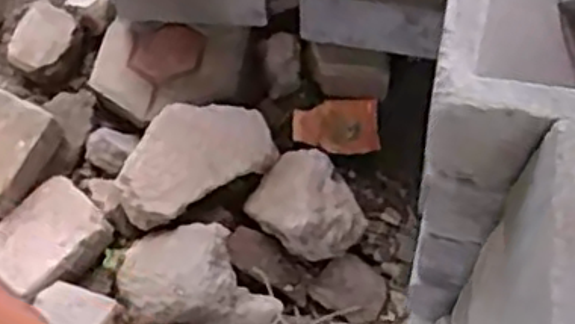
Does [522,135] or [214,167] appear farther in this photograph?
[214,167]

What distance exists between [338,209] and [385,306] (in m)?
0.133

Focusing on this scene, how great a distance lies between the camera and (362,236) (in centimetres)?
107.9

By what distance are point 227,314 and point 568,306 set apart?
2.241 ft

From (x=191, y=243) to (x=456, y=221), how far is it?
0.483 meters

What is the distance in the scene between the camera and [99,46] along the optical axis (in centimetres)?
120.7

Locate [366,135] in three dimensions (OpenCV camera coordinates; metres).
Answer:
(0.107, -0.035, 1.172)

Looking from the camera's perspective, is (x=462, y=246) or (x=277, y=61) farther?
(x=277, y=61)

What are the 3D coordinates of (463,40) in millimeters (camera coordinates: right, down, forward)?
(99, -68, 490)

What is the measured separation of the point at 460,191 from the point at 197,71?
2.093ft

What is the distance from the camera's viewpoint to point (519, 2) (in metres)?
0.527

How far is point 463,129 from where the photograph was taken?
1.635ft

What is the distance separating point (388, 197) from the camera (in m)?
1.107

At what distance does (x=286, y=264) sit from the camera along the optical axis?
1078mm

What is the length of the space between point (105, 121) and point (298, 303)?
361mm

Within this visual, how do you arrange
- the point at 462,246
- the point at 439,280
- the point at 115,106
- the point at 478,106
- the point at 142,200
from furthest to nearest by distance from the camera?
the point at 115,106 > the point at 142,200 > the point at 439,280 > the point at 462,246 > the point at 478,106

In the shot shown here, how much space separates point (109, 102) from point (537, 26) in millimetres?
730

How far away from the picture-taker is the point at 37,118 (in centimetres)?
108.8

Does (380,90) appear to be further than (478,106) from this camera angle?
Yes

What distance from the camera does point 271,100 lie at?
3.862 feet

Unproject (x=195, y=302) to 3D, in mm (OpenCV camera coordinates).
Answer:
(-106, 163, 1011)

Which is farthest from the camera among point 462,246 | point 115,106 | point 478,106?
point 115,106

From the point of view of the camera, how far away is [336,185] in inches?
42.09
